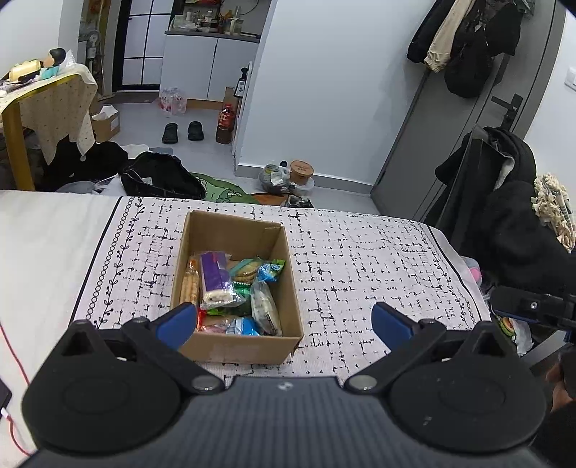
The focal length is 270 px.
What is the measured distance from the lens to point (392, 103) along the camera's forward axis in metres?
1.325

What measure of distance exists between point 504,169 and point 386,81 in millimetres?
959

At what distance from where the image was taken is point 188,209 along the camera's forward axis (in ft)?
1.763

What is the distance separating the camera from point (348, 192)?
172.3 cm

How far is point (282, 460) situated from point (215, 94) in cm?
265.7

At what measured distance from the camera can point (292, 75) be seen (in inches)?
46.28

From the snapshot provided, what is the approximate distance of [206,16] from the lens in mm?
1728

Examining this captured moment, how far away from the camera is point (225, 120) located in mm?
1653

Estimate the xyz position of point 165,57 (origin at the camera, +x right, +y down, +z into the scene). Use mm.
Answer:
(-1080, -1660, 1834)

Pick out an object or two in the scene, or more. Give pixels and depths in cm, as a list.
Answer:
- patterned bedspread (360, 259): 54.6 cm
- cardboard box (236, 288): 36.9 cm
- dark coats (504, 202): 51.1 cm

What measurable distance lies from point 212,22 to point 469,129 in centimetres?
226.2

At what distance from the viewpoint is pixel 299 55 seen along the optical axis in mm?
1097

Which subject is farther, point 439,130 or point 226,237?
point 439,130

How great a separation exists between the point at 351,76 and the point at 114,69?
8.565 ft

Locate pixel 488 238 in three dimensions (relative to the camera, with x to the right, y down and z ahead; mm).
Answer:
(515, -7, 533)

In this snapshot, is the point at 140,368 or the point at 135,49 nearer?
the point at 140,368

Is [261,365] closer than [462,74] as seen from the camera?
Yes

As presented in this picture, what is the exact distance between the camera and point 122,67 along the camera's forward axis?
6.920 ft
